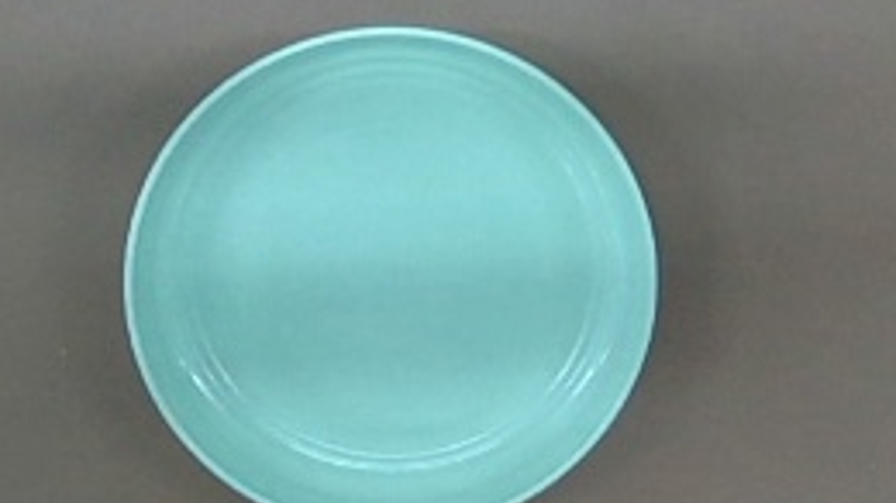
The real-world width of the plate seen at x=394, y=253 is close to 7.8 inches.
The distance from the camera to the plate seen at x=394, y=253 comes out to 20.4 inches.
